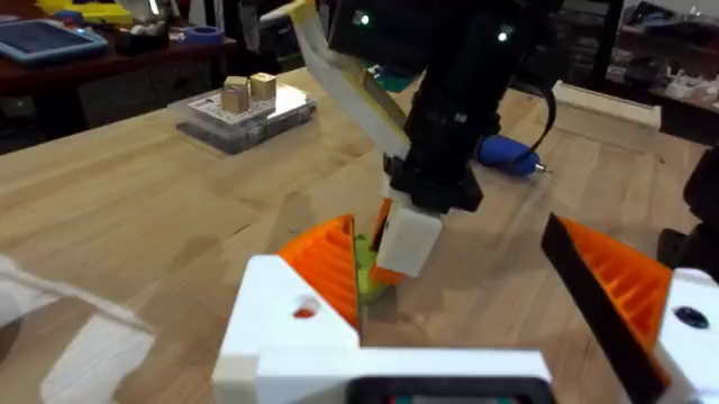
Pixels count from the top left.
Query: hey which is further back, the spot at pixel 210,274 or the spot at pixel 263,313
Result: The spot at pixel 210,274 is farther.
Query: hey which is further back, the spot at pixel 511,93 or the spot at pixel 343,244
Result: The spot at pixel 511,93 is farther.
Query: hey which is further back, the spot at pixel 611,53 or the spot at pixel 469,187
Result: The spot at pixel 611,53 is farther.
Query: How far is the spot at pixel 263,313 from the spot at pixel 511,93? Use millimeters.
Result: 847 millimeters
